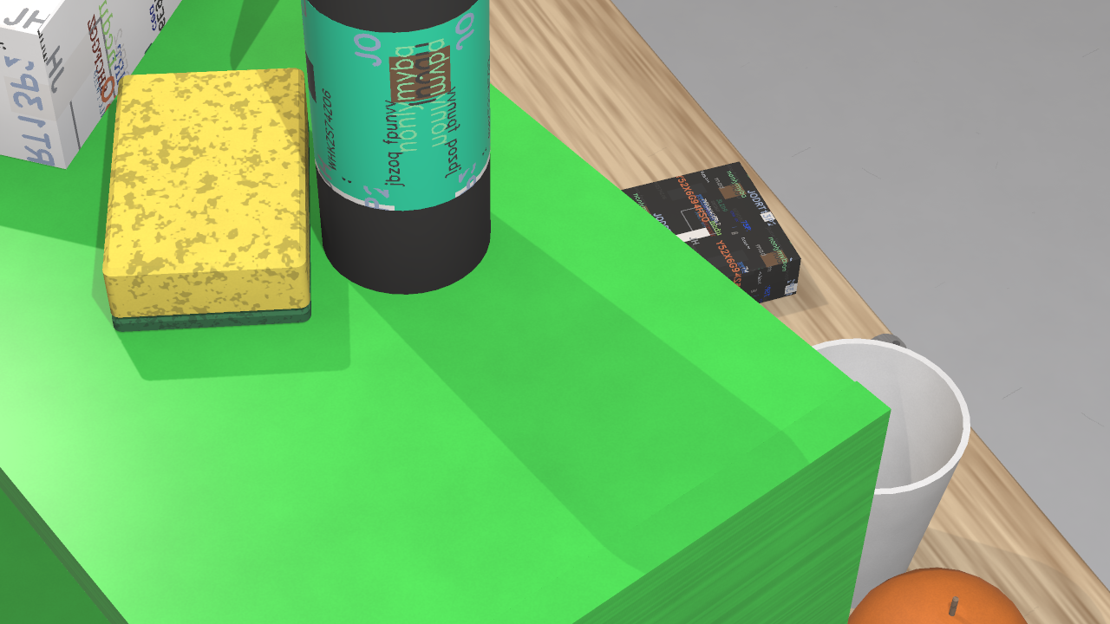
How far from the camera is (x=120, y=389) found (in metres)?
0.69

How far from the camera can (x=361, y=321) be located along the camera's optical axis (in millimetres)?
711

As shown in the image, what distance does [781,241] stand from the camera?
106.5 cm

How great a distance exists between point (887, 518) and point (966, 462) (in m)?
0.14

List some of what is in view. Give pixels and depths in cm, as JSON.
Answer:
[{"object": "sponge", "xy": [209, 201], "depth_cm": 70.8}]

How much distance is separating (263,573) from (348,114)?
14.8 centimetres

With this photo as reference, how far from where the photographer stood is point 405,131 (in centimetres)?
66.6

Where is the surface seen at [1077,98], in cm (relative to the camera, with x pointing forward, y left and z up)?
(237.7, -59.7, 24.4)

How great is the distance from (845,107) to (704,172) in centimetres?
129.3

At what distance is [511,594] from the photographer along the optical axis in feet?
2.08

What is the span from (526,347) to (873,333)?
39.4cm

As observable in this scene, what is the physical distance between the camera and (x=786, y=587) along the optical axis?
71.7 cm

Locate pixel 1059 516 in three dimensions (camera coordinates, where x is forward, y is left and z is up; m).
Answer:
(1.957, -0.474, -0.192)

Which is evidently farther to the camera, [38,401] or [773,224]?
[773,224]

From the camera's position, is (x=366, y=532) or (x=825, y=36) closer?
(x=366, y=532)

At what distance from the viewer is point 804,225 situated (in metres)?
2.22

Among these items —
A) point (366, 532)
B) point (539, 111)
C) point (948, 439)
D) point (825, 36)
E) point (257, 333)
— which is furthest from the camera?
point (825, 36)

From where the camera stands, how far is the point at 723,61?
2412mm
